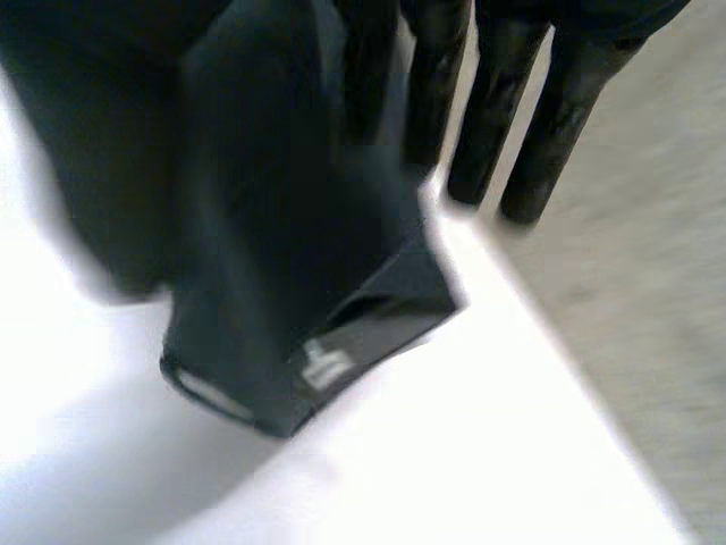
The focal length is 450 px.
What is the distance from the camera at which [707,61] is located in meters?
0.547

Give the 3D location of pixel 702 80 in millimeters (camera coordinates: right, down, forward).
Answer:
(427, -235, 551)

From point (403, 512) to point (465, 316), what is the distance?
0.274 m

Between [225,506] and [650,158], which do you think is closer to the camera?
[225,506]

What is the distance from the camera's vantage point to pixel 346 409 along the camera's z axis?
0.345 m

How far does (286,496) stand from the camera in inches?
10.82

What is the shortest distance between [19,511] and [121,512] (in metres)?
0.042

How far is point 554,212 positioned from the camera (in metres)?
0.677

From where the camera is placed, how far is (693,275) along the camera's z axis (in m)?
0.573

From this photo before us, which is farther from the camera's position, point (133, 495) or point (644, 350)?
point (644, 350)

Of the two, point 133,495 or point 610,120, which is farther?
point 610,120

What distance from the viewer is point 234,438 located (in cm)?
27.6

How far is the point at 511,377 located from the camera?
21.06 inches

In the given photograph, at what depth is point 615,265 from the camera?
0.630 m

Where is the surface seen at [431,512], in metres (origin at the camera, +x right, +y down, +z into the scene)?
(0.056, 0.186, 0.340)

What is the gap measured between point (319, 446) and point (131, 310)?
0.506 feet

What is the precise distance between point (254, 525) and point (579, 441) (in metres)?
0.454
